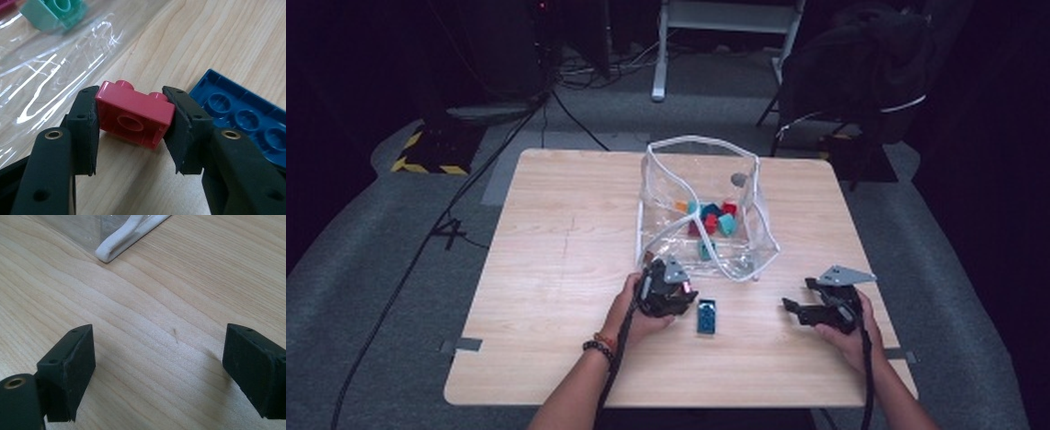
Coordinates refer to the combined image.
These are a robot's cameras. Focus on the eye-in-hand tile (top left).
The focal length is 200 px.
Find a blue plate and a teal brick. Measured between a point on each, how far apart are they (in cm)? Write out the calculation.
Blue plate: pixel (256, 123), depth ≈ 10.6 cm
Teal brick: pixel (54, 12), depth ≈ 14.1 cm
Difference across the image ≈ 14.1 cm
Depth difference = 14.1 − 10.6 = 3.5 cm
Straight-line distance = √(difference across the image² + depth difference²) = √(14.1² + 3.5²) = 14.5 cm
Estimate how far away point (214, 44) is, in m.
0.149
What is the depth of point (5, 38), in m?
0.151
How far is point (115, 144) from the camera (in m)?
0.112
